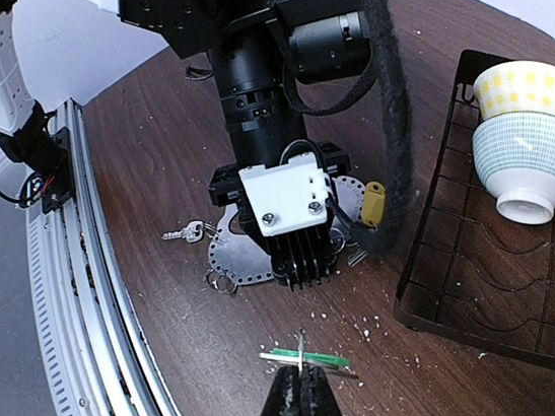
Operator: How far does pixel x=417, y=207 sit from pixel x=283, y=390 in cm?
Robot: ~27.3 cm.
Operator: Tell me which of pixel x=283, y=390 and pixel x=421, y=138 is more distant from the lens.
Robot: Pixel x=421, y=138.
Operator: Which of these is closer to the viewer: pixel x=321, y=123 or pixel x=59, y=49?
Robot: Pixel x=321, y=123.
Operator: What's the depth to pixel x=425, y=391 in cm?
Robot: ~23.2 cm.
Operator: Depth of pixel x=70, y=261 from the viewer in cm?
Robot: ~40.9 cm.
